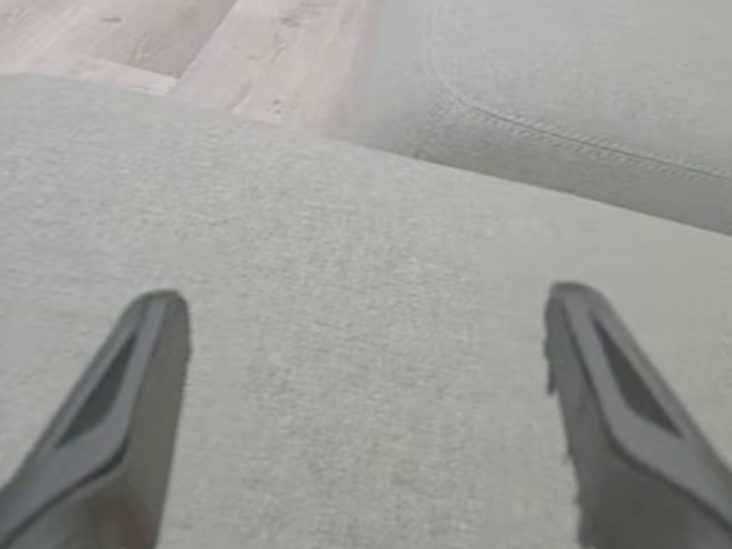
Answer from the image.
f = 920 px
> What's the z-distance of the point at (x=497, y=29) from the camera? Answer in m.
0.668
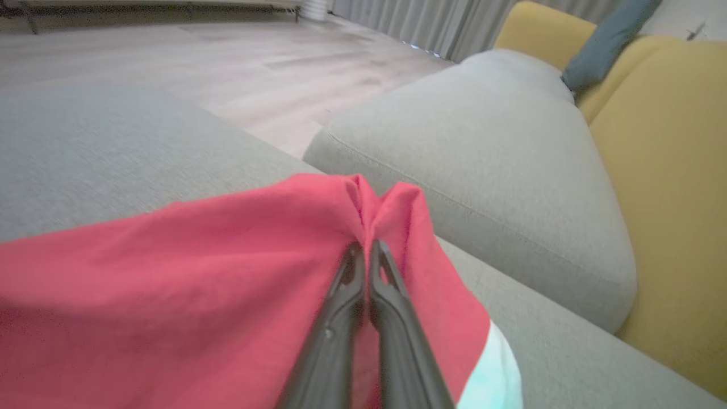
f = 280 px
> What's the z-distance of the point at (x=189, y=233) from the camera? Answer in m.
0.103
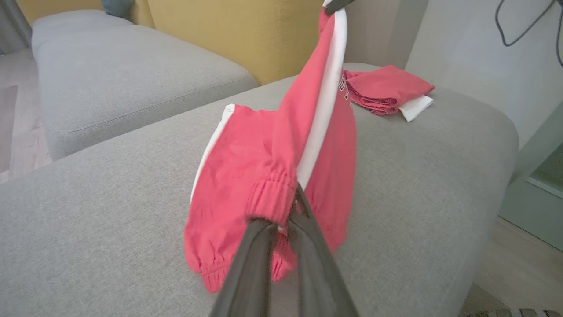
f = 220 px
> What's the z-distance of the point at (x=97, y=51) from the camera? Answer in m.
0.725
